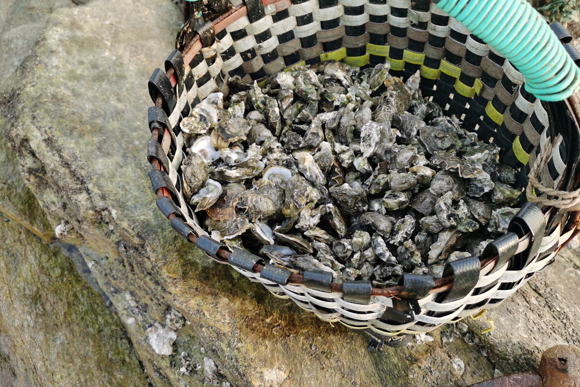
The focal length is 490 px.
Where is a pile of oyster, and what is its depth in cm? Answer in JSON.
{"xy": [343, 175], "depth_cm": 58.5}
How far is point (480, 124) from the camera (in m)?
0.632
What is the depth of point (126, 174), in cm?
60.3
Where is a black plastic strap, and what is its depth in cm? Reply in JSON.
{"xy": [524, 227], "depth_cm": 38.6}
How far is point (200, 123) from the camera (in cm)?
57.4
